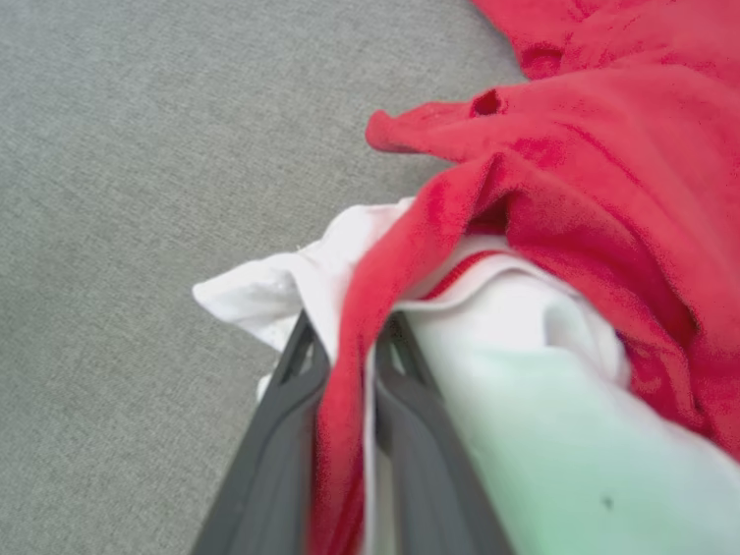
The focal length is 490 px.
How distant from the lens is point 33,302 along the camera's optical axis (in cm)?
20.0

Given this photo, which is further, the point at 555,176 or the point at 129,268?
the point at 129,268

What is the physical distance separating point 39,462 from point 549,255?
20.1cm

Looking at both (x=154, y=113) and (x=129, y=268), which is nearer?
(x=129, y=268)

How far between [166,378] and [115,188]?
0.307ft

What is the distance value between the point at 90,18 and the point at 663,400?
0.325 metres

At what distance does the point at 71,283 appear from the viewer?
0.199 metres

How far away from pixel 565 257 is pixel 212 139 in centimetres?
16.4

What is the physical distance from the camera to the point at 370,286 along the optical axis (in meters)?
0.091

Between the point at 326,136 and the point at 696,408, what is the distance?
0.162 meters

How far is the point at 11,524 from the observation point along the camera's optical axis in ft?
0.574

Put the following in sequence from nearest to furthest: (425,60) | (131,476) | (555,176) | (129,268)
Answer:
(555,176) → (131,476) → (129,268) → (425,60)

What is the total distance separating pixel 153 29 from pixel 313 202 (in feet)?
0.489

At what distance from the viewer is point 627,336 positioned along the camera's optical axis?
116mm

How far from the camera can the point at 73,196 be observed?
214 millimetres

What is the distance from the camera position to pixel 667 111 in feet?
0.431

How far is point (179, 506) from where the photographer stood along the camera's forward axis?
6.49 inches

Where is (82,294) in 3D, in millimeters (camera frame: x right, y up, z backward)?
(-122, -7, -197)

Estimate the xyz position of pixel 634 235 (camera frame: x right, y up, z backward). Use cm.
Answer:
(6.1, 1.0, -11.3)

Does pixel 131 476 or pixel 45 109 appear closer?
pixel 131 476

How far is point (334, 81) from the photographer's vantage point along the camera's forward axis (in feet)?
0.721

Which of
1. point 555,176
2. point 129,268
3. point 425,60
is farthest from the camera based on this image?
point 425,60

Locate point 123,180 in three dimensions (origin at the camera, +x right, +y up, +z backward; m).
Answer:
(-0.112, 0.044, -0.212)
